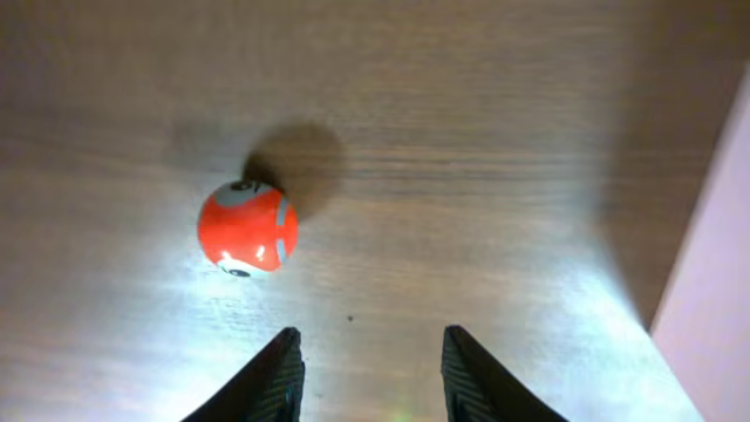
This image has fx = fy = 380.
The real-world width of the red ball at (249, 223) is close to 2.2 in.
In this image, the depth of the red ball at (249, 223) is roughly 8.5 in.
